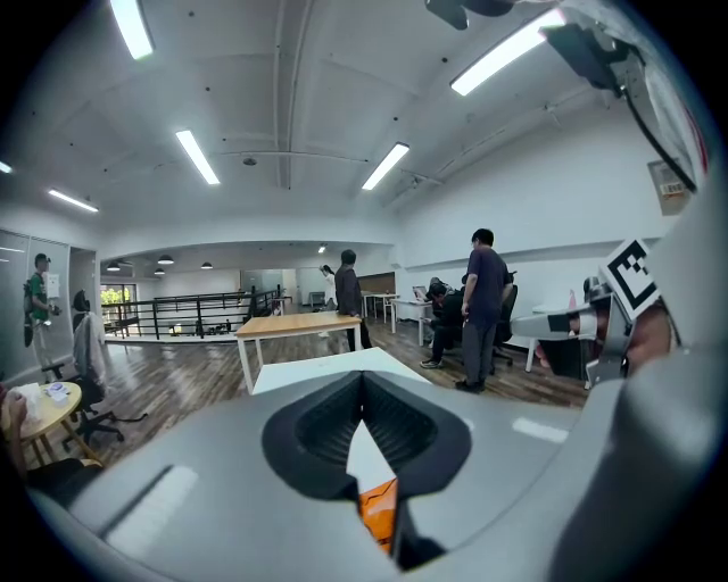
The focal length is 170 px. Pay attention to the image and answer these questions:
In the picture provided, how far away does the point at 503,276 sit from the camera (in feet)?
4.011

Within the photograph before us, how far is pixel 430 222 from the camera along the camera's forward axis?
9.843ft

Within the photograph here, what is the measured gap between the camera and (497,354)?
1.694 m

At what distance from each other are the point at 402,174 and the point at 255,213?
9.383ft

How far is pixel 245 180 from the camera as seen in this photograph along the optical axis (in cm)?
259.8

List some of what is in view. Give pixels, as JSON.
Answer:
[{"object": "box", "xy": [379, 513]}]

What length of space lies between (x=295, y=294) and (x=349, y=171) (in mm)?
3378

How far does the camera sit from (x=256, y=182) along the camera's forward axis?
2.751 m

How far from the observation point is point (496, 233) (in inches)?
75.89

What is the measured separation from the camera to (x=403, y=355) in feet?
7.368

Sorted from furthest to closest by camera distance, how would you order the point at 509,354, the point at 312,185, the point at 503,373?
the point at 312,185 → the point at 509,354 → the point at 503,373

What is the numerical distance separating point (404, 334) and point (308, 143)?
356.7cm

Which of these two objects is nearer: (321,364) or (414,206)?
(321,364)

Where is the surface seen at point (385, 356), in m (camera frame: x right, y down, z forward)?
(0.115, 0.313, 0.748)

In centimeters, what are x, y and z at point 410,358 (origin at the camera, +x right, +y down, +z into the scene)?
(66.2, 93.4, 212.1)

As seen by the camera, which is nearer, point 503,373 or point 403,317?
point 503,373

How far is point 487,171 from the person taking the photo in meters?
1.837

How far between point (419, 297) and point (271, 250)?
12.483ft
